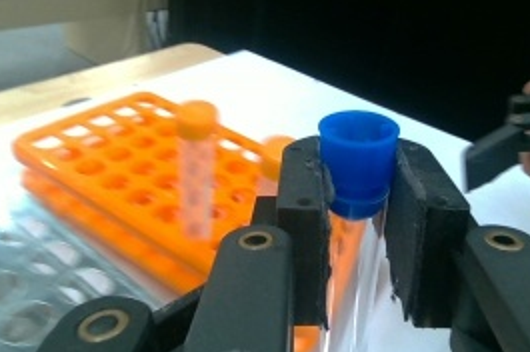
### With the camera turned upside down around its lens axis, which side of the orange-capped tube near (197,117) would the blue cap near (363,189) be on, right or left?
left

### For someone standing behind the camera and facing the same way, is the orange-capped tube to their left or right of the blue cap near (363,189)?
left

### If the image is covered over from the top downward, is the blue cap near (363,189) hidden before the orange-capped tube?
no

### If this were one lens of a stereo pair, which would show the smaller disparity between left and right images: the orange-capped tube or the blue cap near (363,189)?
the orange-capped tube

### Lowering the maximum range of a depth filter until one of the orange-capped tube or the blue cap near (363,189) is dropped, which goes first?
the orange-capped tube

